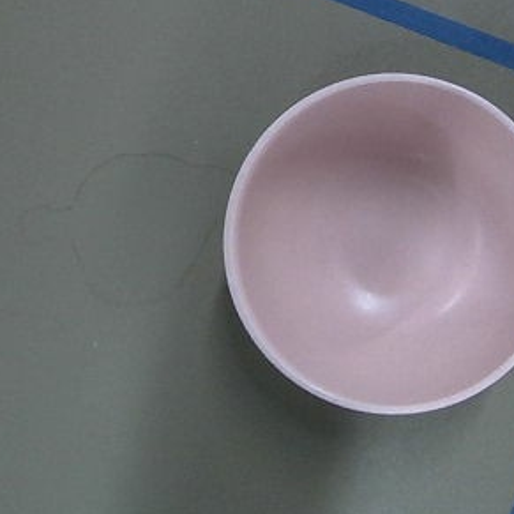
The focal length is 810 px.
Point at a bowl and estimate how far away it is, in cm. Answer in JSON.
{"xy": [396, 241], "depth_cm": 34.4}
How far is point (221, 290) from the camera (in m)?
0.36
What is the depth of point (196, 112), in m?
0.36
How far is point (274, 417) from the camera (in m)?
0.35
